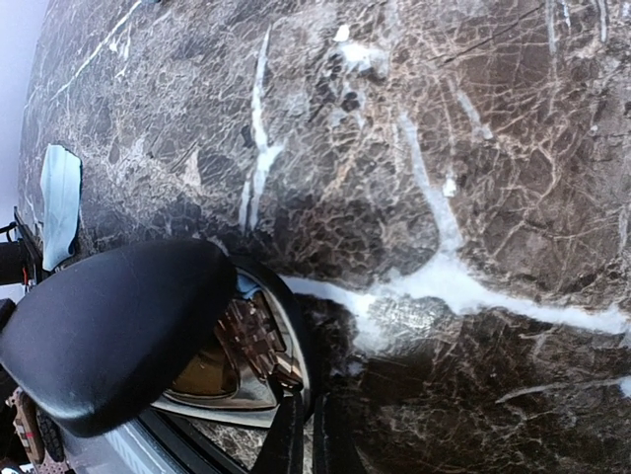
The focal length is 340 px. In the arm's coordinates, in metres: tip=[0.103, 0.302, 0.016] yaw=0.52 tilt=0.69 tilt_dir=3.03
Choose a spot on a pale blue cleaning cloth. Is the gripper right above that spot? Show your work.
Pale blue cleaning cloth: pixel (60, 182)
Spot straight below the gripper: (308, 409)
Error right in the picture ≈ -0.272 m
Error up in the picture ≈ 0.095 m
Picture right, in the arm's axes = (cos(yaw), sin(yaw)) = (cos(0.52), sin(0.52)) = (0.868, 0.497)
Picture up, in the arm's axes = (-sin(yaw), cos(yaw)) = (-0.497, 0.868)
Move = error right × picture right + error up × picture up = -0.272 × (0.868, 0.497) + 0.095 × (-0.497, 0.868) = (-0.283, -0.053) m
Target = tip + move = (0.103, 0.302) + (-0.283, -0.053) = (-0.180, 0.249) m
Length of the move = √((-0.283)² + (-0.053)²) = 0.288 m
Lined up (within 0.02 m)? 0.288 ≥ 0.02, so no
